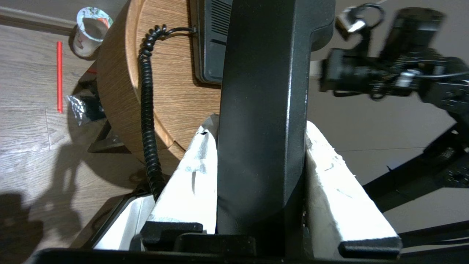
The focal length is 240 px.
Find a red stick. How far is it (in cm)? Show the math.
Pixel: (59, 42)
Endpoints: (59, 41), (59, 112)
Apparent size = 112 - 41 = 71 px
True size ≈ 23.5 cm
Depth = focal length * true size / apparent size = 240 * 23.5 / 71 = 79.4 cm
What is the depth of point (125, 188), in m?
0.846
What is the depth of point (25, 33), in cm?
70.3
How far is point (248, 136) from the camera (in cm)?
10.4
